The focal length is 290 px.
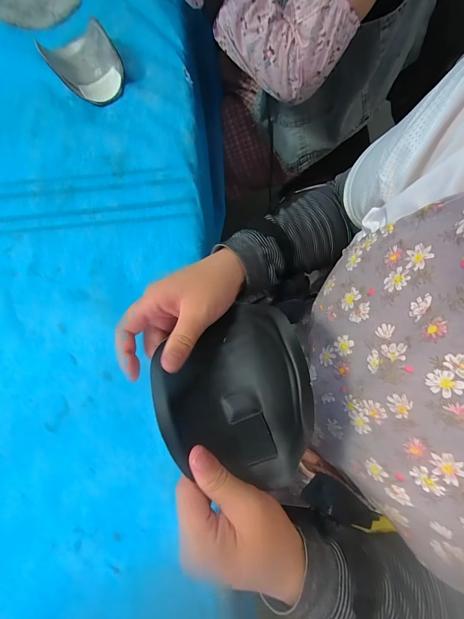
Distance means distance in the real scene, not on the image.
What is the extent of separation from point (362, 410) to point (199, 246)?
0.264 metres

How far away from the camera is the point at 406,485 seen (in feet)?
0.688

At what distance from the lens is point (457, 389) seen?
18.0cm

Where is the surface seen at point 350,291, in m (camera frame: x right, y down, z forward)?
(0.103, -0.016, 0.256)

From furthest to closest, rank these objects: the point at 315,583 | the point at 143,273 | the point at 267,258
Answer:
the point at 143,273 > the point at 267,258 > the point at 315,583

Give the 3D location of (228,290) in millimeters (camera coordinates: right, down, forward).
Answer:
(-3, -17, 263)

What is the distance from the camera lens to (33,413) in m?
0.329

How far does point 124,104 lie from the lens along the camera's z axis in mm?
433

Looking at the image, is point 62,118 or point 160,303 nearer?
point 160,303

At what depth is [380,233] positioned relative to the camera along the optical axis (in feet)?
0.781

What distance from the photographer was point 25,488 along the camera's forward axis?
1.024ft

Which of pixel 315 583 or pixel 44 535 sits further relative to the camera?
pixel 44 535

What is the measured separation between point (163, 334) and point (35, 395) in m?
0.188

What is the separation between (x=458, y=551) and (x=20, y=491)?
39.5 cm

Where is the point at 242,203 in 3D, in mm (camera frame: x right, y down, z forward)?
(28, -287, 796)

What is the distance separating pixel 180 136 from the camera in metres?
0.419

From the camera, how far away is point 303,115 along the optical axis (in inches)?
23.32

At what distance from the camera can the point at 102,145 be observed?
416 mm

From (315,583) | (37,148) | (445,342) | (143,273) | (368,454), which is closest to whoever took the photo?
(445,342)

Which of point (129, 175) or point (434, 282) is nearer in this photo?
point (434, 282)

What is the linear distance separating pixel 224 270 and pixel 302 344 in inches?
5.32

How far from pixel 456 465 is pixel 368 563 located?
130mm

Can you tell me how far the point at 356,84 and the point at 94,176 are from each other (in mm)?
497
